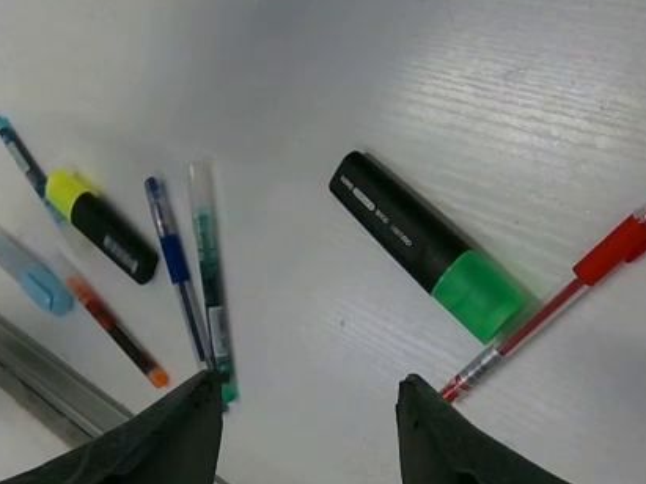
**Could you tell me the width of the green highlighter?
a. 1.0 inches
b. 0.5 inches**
a. 1.0 inches

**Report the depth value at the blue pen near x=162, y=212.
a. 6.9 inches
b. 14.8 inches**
b. 14.8 inches

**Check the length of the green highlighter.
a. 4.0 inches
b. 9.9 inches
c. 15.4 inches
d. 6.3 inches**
a. 4.0 inches

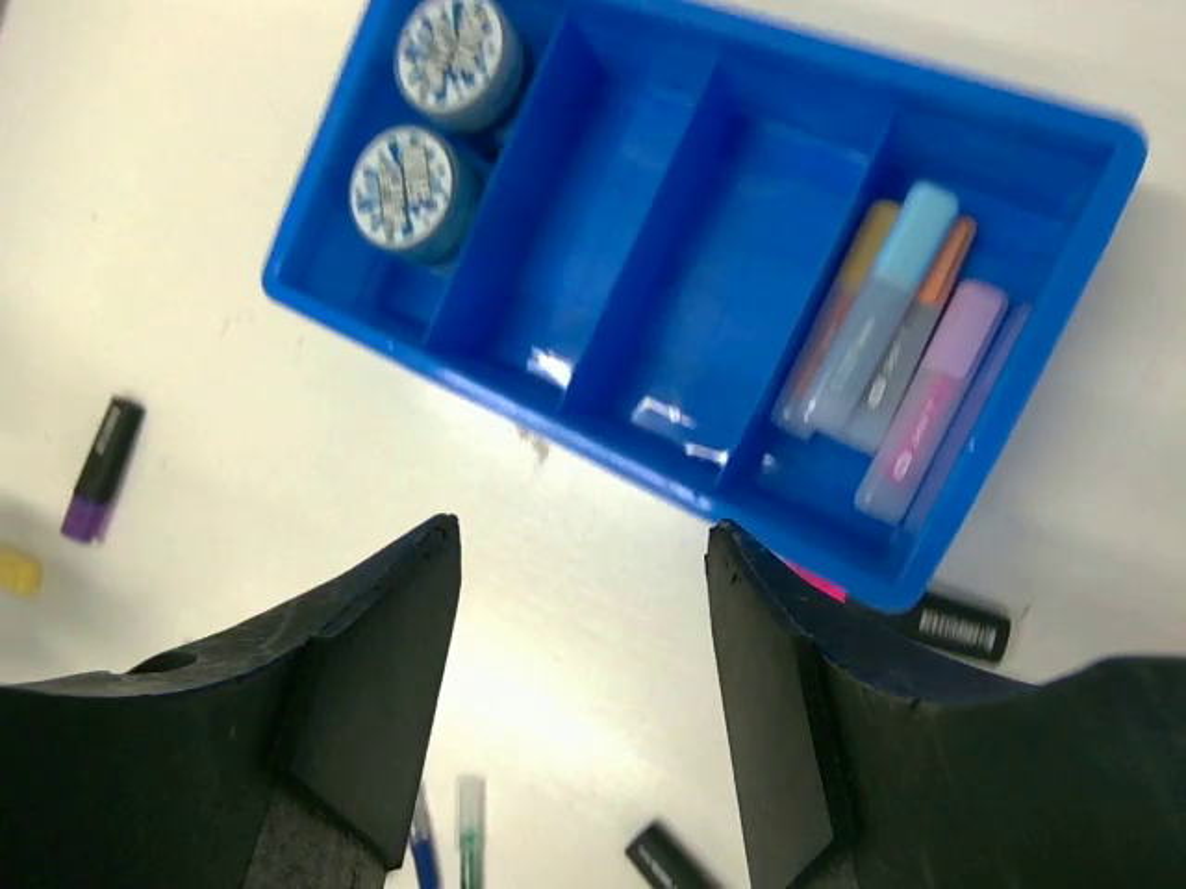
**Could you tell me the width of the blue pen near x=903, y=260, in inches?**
0.9 inches

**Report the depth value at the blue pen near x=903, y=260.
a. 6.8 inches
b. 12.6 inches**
b. 12.6 inches

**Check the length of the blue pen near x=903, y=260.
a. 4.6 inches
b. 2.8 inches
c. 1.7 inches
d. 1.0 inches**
a. 4.6 inches

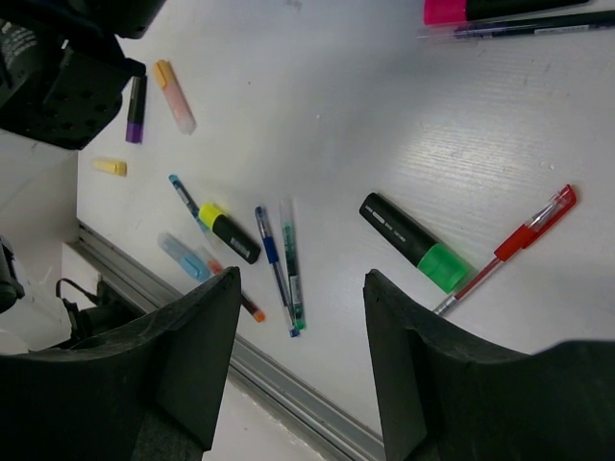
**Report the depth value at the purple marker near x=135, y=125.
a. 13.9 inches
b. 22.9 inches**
b. 22.9 inches

